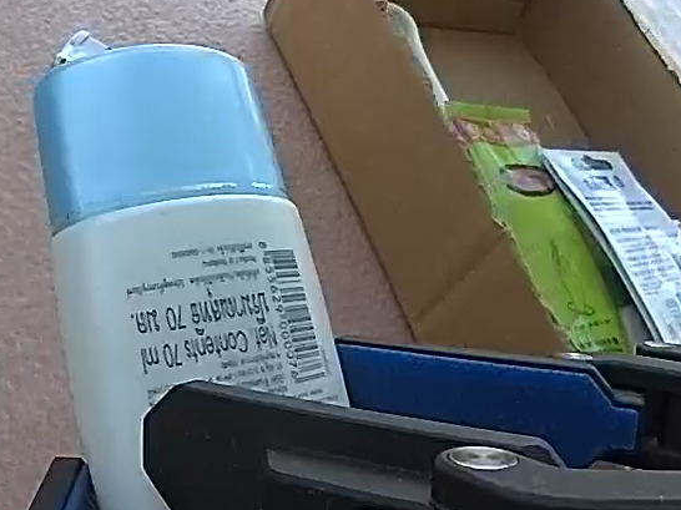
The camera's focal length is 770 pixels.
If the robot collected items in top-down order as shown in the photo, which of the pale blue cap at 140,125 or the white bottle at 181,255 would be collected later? The white bottle.
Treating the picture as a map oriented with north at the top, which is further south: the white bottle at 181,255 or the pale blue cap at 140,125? The white bottle.
